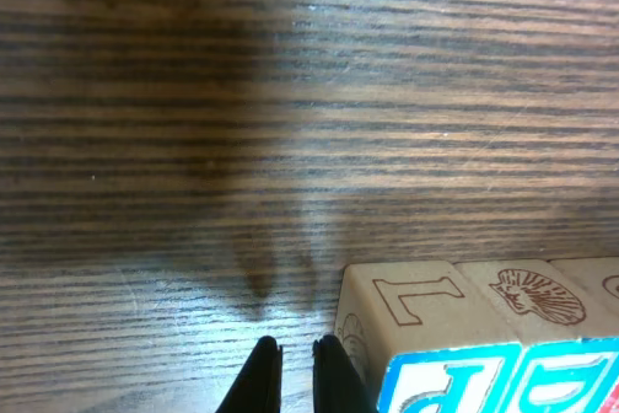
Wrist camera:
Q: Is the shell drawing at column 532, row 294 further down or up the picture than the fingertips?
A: Up.
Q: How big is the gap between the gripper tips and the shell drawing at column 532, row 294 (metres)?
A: Around 0.061 m.
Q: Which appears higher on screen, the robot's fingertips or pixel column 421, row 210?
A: Pixel column 421, row 210.
